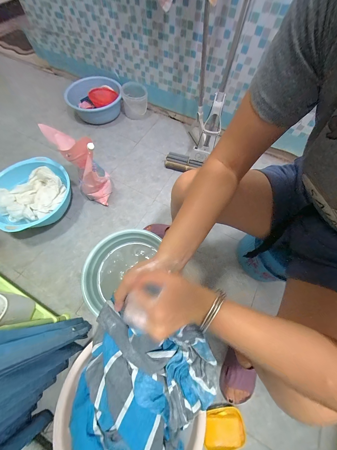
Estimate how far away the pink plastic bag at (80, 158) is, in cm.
76.3
